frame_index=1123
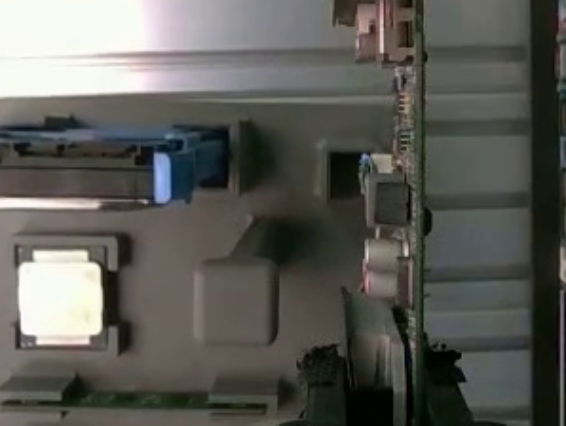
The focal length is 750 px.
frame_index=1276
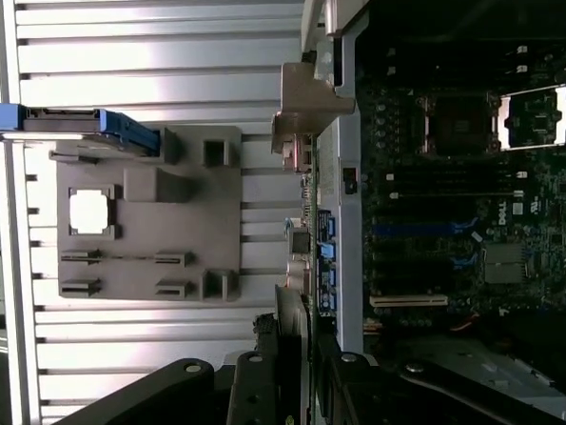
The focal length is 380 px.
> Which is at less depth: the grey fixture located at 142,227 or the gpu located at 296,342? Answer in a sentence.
The gpu is closer to the camera.
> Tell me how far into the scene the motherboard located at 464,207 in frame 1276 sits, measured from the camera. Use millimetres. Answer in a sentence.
That's 432 mm.
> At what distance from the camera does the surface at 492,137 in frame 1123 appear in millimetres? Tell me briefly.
Depth: 396 mm.
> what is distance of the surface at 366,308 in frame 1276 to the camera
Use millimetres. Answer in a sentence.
It's roughly 435 mm from the lens.
